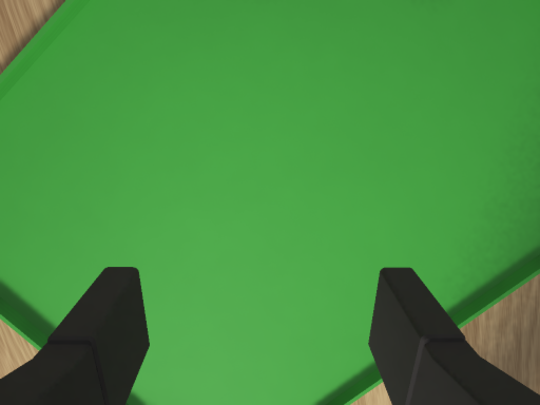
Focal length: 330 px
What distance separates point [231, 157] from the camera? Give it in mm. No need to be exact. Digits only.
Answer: 166
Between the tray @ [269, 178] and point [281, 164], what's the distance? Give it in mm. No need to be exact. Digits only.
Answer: 10
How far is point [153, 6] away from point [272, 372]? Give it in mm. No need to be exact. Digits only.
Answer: 203
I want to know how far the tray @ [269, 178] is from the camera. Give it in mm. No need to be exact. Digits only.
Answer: 168
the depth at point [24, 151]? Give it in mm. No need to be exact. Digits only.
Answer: 165
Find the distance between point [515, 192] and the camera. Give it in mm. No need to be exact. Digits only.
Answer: 170
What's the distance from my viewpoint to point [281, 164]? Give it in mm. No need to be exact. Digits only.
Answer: 167
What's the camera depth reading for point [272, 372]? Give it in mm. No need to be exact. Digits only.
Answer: 196
